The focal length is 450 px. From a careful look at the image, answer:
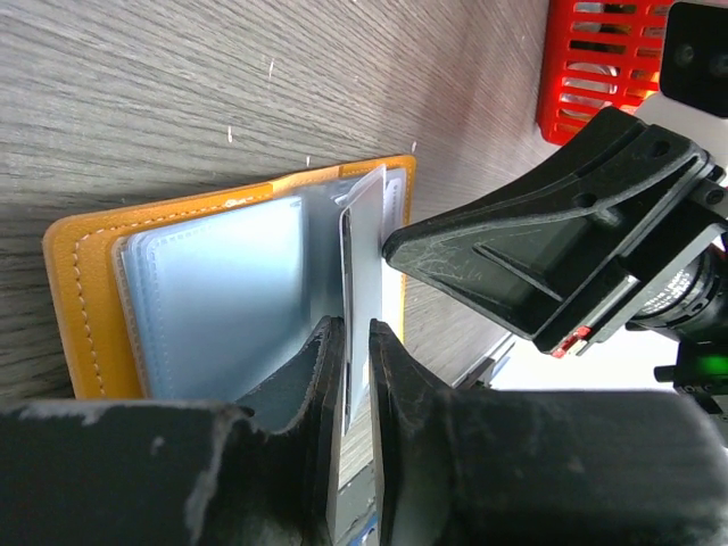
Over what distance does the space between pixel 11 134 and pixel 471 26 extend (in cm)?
21.9

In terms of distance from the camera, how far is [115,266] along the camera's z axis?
8.8 cm

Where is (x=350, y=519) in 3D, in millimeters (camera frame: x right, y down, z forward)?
(-9, 154, 281)

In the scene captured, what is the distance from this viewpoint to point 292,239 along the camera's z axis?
0.129 meters

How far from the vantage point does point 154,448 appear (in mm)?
32

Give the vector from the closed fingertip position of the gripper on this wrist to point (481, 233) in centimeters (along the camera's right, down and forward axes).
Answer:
(5.0, -3.5, 2.9)

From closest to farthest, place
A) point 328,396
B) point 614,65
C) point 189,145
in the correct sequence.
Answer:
point 328,396
point 189,145
point 614,65

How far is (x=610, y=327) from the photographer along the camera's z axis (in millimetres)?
192

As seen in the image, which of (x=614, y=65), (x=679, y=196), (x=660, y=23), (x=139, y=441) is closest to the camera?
(x=139, y=441)

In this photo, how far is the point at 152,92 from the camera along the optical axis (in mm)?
94

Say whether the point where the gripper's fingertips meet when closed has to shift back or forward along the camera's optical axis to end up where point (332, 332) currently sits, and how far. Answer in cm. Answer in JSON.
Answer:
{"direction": "back", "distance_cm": 2.4}

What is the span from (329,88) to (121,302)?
0.093m

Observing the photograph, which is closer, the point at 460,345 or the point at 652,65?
the point at 652,65

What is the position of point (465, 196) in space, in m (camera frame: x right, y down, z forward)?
(0.067, -0.053, 0.300)

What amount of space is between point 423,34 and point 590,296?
0.131 meters

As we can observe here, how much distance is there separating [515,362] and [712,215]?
63.2 cm

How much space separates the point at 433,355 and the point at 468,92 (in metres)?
0.189

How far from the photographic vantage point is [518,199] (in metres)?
0.183

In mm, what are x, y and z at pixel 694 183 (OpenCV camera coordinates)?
(126, -35, 168)

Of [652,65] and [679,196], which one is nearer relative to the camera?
[679,196]

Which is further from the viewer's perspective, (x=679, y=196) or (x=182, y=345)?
(x=679, y=196)

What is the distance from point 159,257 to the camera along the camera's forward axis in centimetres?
9.1

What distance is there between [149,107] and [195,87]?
13 millimetres

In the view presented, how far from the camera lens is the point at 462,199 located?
0.295 m

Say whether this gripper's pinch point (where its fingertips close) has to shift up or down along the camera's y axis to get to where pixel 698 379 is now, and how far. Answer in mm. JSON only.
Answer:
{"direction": "down", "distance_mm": 38}

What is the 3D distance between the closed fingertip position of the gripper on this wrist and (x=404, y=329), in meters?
0.120

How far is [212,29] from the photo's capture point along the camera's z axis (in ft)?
0.333
